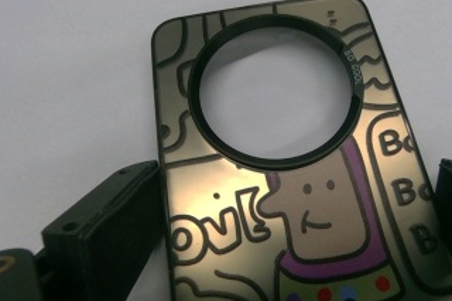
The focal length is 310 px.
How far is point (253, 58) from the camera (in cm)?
11.7
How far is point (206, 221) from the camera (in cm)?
9.0
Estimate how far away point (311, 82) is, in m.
0.114
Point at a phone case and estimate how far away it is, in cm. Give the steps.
Location: (305, 245)
Endpoints: (164, 183), (419, 158)
Size in the image = sqrt((419 - 164)^2 + (183 - 158)^2) = 256 px
Actual size: about 7.5 cm
Depth = focal length * actual size / size in the image = 310 * 7.5 / 256 = 9.1 cm
